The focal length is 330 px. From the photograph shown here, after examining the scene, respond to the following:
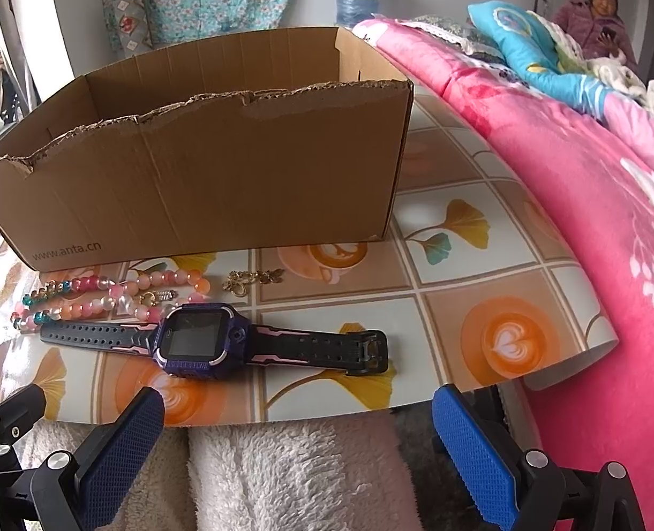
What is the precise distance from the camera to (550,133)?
299 millimetres

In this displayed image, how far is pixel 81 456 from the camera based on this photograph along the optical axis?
5.7cm

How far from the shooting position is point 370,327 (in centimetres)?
16.6

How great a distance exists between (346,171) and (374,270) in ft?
0.198

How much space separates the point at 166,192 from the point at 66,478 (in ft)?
0.477

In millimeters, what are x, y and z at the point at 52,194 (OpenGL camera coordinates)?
(-158, 47, -140)

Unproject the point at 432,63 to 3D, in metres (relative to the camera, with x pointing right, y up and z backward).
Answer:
(0.204, 0.382, -0.512)

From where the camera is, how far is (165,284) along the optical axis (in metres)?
0.178

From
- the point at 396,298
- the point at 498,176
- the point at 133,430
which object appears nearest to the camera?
the point at 133,430

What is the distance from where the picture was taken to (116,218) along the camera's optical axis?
16.4 cm

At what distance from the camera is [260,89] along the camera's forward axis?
31.2 cm

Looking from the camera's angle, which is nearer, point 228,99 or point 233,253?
point 228,99

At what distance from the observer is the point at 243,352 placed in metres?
0.145

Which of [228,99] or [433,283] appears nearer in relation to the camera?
[228,99]

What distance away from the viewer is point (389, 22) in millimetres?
685

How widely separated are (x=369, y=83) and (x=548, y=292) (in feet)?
0.500

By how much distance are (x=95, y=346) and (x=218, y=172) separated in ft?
0.392

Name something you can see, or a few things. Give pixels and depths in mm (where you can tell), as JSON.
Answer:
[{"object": "pink flower blanket", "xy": [639, 248]}, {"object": "watch", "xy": [204, 342], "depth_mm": 145}, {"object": "small gold trinket", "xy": [250, 279], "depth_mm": 186}]
